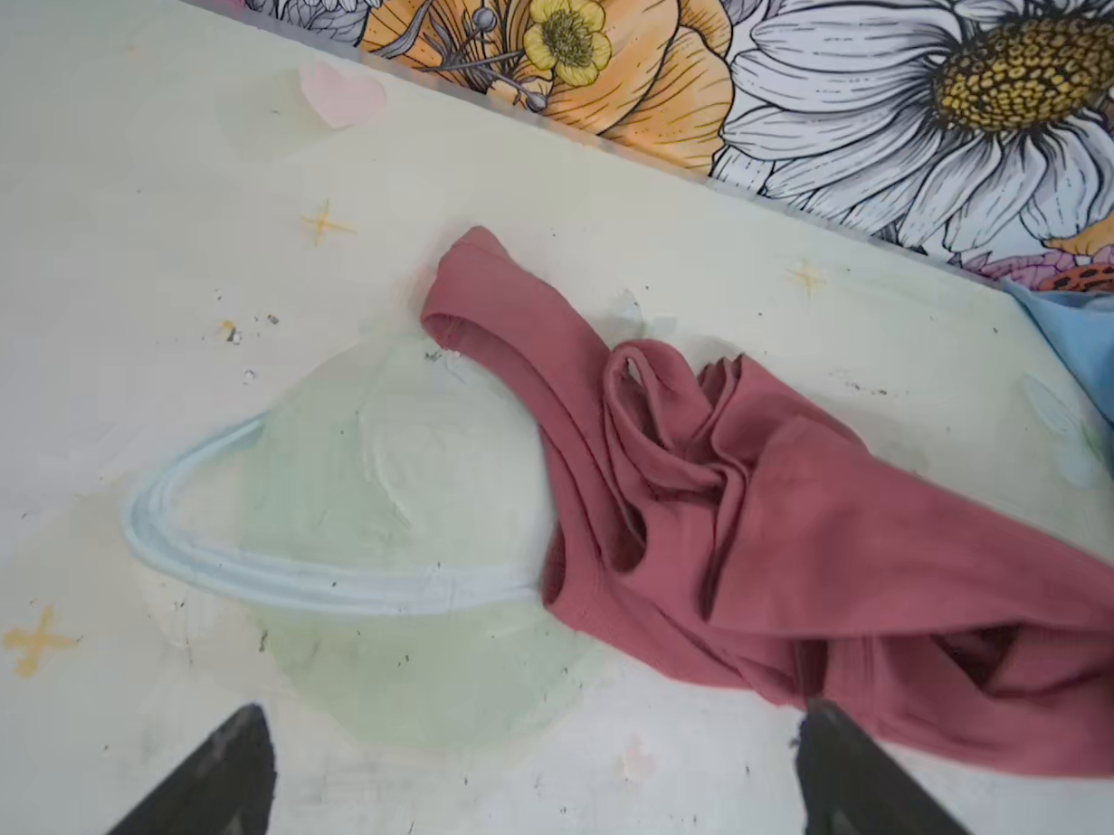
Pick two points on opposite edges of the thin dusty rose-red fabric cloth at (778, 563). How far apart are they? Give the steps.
Real size ≈ 13.4 cm
Endpoints: (716, 685), (848, 429)
Size in pixels = sqrt((848 - 716)^2 + (685 - 429)^2) = 288 px
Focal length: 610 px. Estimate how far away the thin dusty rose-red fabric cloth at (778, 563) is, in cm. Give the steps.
Distance from the camera = focal length * real size / size in pixels = 610 * 13.4 / 288 = 28.4 cm
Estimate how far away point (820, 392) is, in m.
0.40
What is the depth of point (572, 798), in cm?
26.4
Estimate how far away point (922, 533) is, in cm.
26.3
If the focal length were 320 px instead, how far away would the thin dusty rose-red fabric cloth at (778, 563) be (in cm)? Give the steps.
Distance from the camera = focal length * real size / size in pixels = 320 * 13.4 / 288 = 14.9 cm
